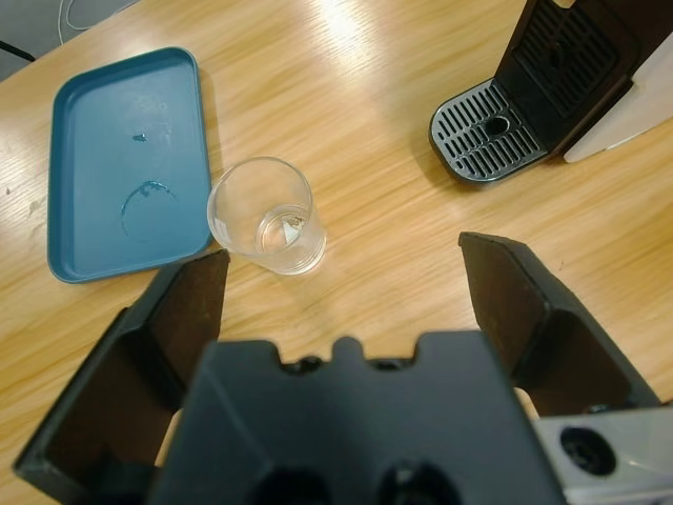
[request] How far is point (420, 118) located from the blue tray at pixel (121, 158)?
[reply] about 30.5 cm
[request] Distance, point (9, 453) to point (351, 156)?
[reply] about 42.5 cm
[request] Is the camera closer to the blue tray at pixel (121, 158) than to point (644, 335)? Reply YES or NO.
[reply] NO
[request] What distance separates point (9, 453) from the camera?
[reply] about 27.4 cm
